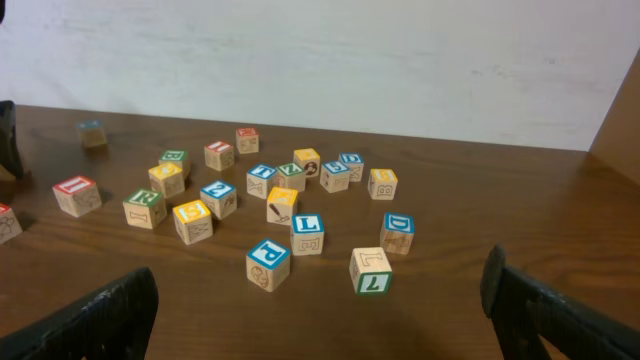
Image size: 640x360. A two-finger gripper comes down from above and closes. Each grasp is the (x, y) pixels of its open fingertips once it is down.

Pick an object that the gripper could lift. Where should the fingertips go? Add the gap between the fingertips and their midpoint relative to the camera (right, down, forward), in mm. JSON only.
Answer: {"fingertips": [[38, 221], [122, 194]], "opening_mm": 82, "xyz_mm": [-262, 31, 361]}

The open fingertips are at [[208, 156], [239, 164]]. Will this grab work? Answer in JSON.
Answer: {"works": true}

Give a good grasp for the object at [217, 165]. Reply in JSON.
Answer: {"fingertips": [[198, 163], [241, 160]]}

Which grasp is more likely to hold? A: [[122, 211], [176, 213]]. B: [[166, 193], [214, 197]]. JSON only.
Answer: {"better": "A", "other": "misses"}

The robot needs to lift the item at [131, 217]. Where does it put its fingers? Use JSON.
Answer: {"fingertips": [[119, 215], [172, 219]]}

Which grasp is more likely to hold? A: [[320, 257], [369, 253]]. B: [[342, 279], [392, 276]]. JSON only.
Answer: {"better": "B", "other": "misses"}

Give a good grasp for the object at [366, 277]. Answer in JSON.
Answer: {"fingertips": [[331, 286], [402, 272]]}

